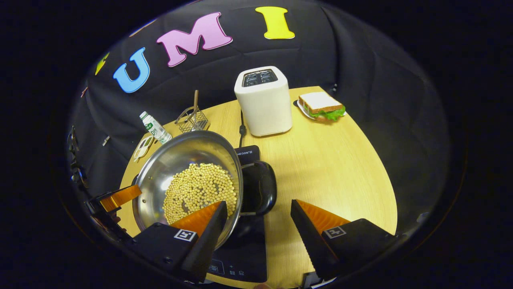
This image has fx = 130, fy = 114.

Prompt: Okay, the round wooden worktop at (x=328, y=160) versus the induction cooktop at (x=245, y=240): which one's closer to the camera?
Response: induction cooktop

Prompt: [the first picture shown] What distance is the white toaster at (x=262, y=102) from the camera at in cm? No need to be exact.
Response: 28

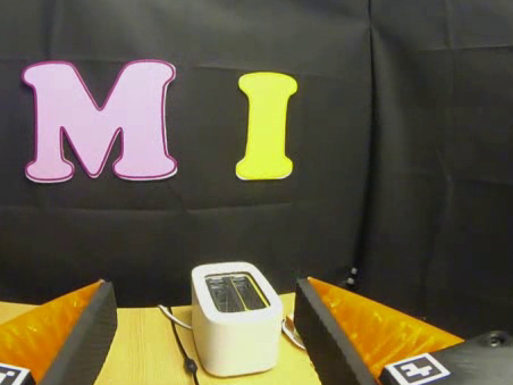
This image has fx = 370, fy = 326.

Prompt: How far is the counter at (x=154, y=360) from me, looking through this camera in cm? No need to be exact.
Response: 62

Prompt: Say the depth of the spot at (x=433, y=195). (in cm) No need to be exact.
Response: 98

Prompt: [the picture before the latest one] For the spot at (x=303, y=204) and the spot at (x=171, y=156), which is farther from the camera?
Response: spot at (x=171, y=156)

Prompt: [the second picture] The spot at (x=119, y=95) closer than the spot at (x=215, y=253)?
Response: Yes.

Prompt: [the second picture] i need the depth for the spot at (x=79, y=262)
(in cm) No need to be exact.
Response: 90

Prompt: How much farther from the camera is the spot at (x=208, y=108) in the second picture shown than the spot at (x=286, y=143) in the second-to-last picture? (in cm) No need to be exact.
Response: 61

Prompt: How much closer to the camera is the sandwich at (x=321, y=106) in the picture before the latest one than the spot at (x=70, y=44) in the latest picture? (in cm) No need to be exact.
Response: 42

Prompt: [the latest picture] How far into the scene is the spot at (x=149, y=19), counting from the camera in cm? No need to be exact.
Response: 82

